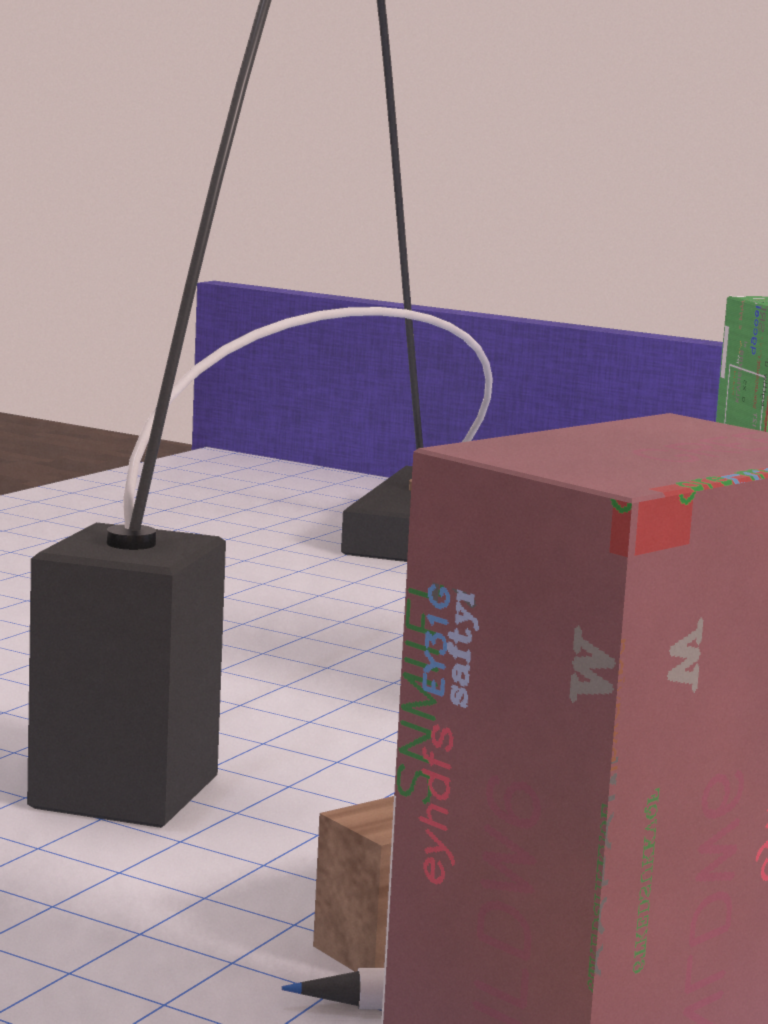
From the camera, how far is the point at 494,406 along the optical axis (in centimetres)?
124.2

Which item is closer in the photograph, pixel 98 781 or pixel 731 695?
pixel 731 695

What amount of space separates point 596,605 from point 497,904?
75 millimetres

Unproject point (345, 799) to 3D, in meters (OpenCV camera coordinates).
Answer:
(-0.014, 0.102, 0.731)

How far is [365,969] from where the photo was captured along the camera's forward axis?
570 millimetres

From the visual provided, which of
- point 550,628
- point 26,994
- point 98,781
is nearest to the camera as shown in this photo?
point 550,628

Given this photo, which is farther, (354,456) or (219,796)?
(354,456)

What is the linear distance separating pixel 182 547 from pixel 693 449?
277 millimetres

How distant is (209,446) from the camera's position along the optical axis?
4.442 feet

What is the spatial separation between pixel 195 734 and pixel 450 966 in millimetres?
268

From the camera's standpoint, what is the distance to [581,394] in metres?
1.21

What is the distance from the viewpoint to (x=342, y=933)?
0.60 metres

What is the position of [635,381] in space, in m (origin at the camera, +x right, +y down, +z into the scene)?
(0.146, -0.076, 1.193)

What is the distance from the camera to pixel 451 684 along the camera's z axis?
17.66 inches

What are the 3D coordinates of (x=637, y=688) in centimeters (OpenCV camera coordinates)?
(5.2, 3.6, 42.1)

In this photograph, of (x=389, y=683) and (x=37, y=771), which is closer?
(x=37, y=771)

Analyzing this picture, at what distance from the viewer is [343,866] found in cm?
59.4

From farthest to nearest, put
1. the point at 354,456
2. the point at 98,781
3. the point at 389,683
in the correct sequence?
the point at 354,456 → the point at 389,683 → the point at 98,781

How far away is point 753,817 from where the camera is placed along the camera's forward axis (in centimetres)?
46.2

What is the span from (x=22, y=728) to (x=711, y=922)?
391 mm

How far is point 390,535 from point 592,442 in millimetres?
610

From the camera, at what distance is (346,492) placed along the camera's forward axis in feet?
4.06

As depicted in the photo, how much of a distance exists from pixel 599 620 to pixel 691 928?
0.269 ft
